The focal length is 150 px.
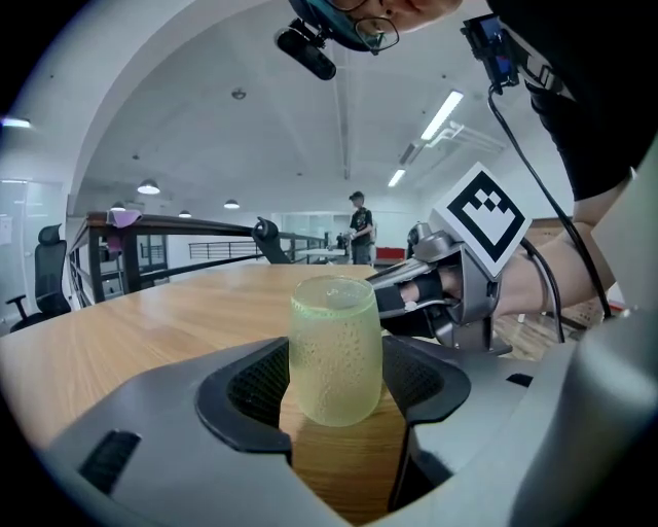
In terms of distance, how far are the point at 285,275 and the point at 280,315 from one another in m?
0.378

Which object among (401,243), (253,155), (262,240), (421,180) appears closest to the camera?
(262,240)

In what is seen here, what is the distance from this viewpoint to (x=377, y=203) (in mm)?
5690

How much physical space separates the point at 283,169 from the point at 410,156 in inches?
149.86

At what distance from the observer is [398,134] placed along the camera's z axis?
110.33 inches

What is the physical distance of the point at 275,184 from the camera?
5162mm

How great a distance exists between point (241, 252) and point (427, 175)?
7.529m

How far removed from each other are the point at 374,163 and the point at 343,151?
1179 mm

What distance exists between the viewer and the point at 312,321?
7.7 centimetres

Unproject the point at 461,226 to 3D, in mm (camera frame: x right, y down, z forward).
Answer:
(88, -24, 87)

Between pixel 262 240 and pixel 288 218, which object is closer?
pixel 262 240

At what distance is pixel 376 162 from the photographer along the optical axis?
4167 millimetres

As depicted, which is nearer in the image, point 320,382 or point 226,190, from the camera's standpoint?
point 320,382

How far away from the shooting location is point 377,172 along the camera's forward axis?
4.813 meters

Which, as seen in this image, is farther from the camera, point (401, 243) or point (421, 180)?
point (401, 243)

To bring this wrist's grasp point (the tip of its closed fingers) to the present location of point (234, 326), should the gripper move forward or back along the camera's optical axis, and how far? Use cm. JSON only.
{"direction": "forward", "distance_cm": 10.9}

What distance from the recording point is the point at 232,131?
245.1cm

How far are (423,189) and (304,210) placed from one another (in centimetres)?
475.4

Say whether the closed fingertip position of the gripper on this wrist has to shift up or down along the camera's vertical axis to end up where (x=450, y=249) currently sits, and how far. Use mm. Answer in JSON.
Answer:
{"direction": "up", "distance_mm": 62}

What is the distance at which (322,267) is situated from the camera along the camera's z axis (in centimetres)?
88.7

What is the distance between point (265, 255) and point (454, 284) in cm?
102.6

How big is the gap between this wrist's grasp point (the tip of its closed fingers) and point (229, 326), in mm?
212

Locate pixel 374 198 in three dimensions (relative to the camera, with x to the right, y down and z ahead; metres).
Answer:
(1.638, -2.484, 5.636)

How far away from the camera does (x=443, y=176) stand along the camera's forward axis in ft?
13.401

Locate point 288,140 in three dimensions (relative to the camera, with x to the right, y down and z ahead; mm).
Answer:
(-1078, -2984, 3147)

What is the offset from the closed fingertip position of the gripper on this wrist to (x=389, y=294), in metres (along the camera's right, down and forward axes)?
(0.037, -0.027, 0.007)

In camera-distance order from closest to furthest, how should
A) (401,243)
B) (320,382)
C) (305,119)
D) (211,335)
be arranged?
(320,382), (211,335), (305,119), (401,243)
